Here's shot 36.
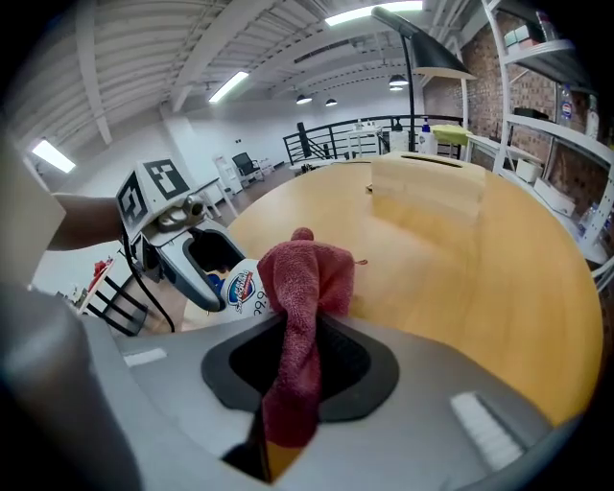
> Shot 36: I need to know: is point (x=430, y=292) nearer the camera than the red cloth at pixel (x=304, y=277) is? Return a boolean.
false
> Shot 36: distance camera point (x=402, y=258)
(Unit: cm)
about 18.0 cm
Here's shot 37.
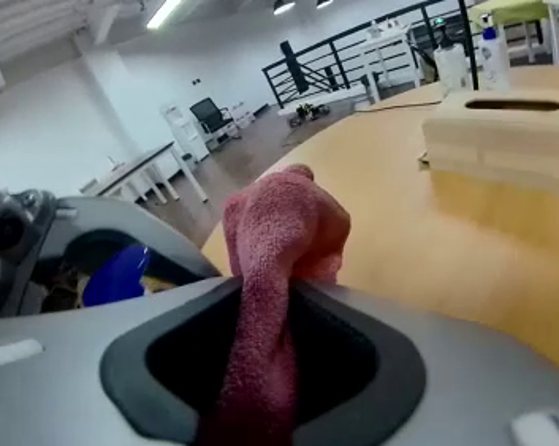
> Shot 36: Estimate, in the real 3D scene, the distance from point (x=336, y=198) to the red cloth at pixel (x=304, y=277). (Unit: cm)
about 30.4 cm
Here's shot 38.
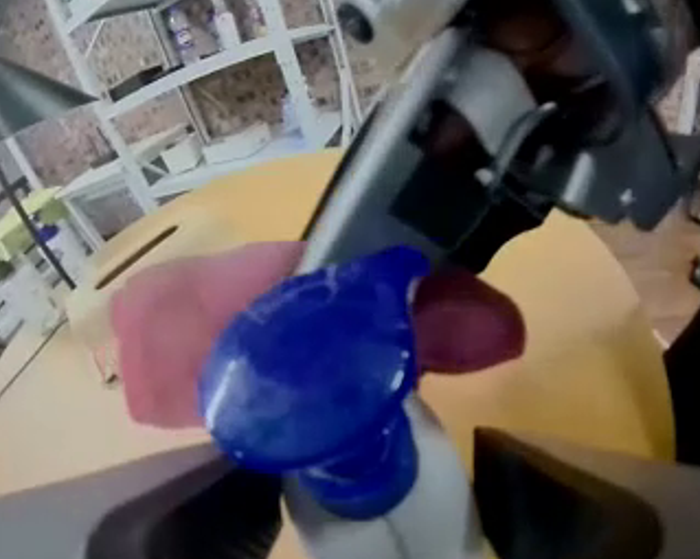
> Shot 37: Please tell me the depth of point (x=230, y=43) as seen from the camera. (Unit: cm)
about 407.6 cm
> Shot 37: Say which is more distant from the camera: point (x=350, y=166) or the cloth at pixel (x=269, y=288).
point (x=350, y=166)
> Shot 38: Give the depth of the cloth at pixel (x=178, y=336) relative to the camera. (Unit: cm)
about 10.5 cm
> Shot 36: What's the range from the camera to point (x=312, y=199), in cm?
about 39.0 cm
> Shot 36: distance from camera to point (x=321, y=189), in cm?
about 43.1 cm
